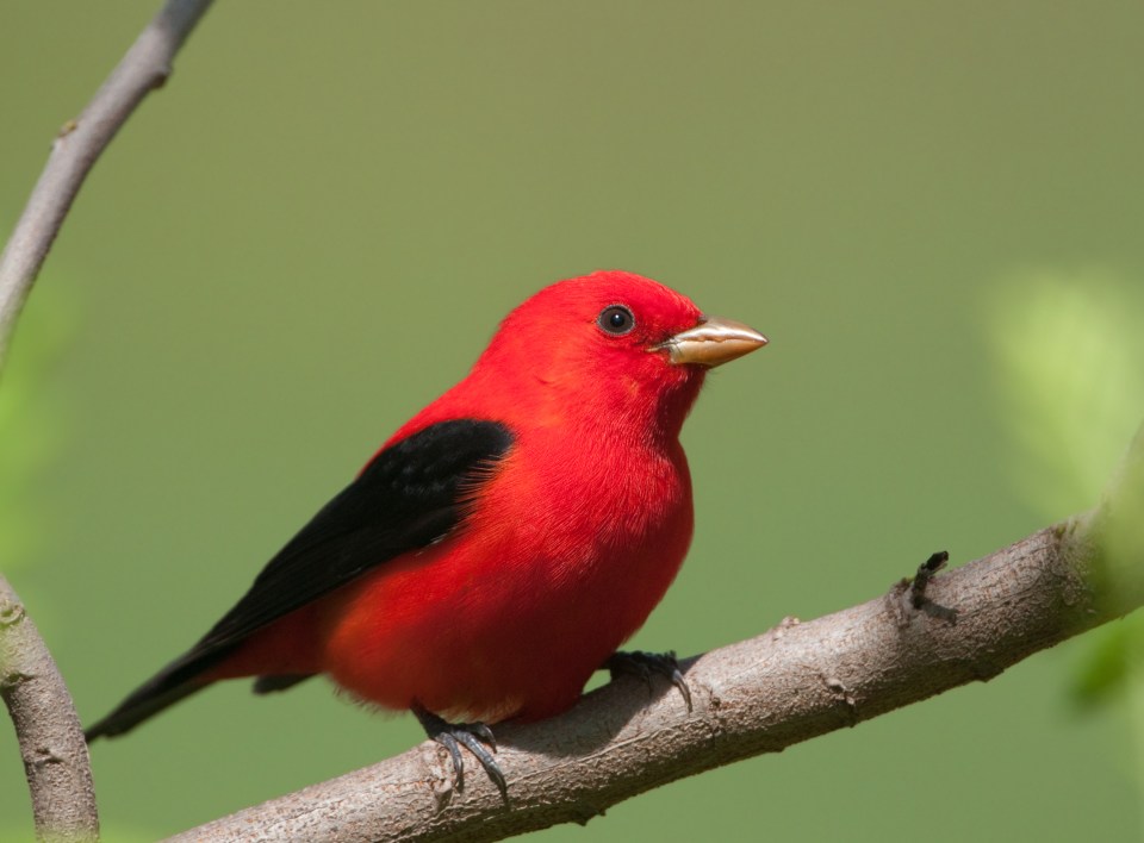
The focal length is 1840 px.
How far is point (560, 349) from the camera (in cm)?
36.5
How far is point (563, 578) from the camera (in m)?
0.329
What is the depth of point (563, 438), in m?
0.349
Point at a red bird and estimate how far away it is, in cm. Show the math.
Position in the image: (492, 529)
Opposite edges: (92, 738), (735, 324)
Apparent span = sqrt((735 - 92)**2 + (738 - 324)**2) = 765 px
Actual span ~ 14.5 cm
Depth = focal length * actual span / apparent span = 1840 * 14.5 / 765 = 34.9 cm
